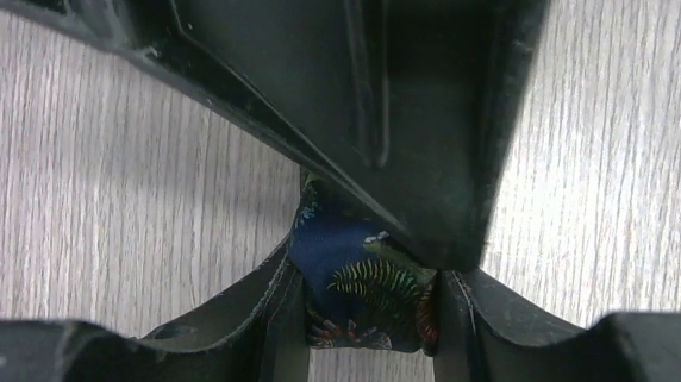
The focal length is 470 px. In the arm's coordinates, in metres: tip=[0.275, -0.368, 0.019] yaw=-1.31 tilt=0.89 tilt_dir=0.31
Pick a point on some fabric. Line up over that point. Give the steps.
Fabric: pixel (372, 299)
Spot straight below the gripper: (371, 243)
Error right in the picture ≈ 0.003 m
Error up in the picture ≈ -0.009 m
Picture right, in the arm's axes = (cos(yaw), sin(yaw)) = (cos(-1.31), sin(-1.31)) = (0.258, -0.966)
Picture up, in the arm's axes = (-sin(yaw), cos(yaw)) = (0.966, 0.258)
Move = error right × picture right + error up × picture up = 0.003 × (0.258, -0.966) + (-0.009) × (0.966, 0.258) = (-0.008, -0.005) m
Target = tip + move = (0.275, -0.368) + (-0.008, -0.005) = (0.267, -0.373) m
Distance to move = √((-0.008)² + (-0.005)²) = 0.009 m
Lined up to begin with (within 0.02 m)? 0.009 < 0.02, so yes
